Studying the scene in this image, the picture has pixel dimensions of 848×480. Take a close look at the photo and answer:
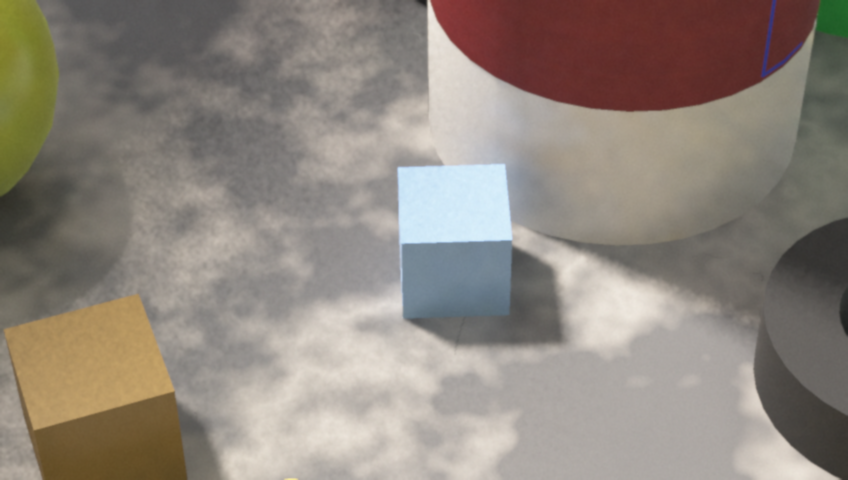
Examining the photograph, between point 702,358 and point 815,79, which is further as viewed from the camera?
point 815,79

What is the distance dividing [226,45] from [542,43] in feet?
0.372

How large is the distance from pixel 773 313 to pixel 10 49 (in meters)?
0.169

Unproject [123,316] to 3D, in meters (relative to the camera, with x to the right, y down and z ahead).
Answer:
(-0.060, 0.015, 0.394)

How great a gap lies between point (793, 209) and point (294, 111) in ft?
0.396

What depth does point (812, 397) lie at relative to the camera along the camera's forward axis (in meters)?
0.391

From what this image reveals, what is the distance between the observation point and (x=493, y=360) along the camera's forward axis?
422 mm

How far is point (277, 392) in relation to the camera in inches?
16.37

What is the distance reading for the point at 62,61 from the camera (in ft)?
1.615

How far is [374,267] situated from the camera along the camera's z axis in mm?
441

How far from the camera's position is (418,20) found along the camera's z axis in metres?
0.503

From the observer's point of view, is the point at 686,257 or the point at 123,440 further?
the point at 686,257

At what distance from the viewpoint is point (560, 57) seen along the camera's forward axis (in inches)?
16.18

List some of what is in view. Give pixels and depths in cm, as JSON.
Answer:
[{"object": "cube", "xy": [97, 395], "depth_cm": 38.0}]

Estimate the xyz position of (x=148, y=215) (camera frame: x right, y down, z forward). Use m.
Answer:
(-0.063, -0.006, 0.454)

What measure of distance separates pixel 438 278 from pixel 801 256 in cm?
7.7

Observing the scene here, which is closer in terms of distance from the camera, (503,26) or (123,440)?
(123,440)

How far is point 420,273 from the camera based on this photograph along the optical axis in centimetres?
42.1
